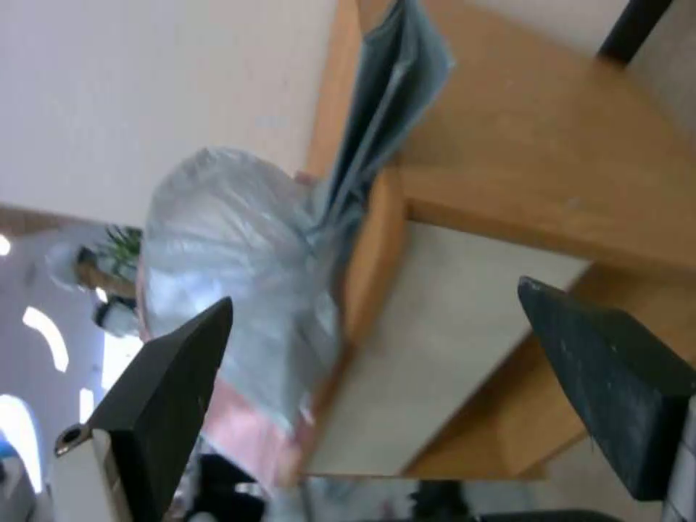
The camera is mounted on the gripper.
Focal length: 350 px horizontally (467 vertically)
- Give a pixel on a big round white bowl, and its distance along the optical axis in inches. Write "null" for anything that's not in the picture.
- null
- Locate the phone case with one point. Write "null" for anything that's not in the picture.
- null
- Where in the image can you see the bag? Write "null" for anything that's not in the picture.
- 240,260
